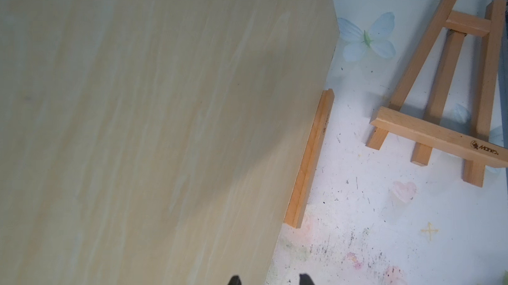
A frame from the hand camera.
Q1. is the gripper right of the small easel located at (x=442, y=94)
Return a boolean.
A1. false

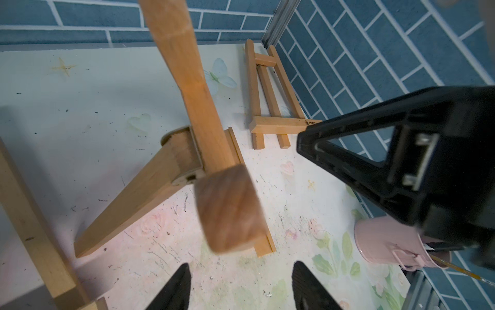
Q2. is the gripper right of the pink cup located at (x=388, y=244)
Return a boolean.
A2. false

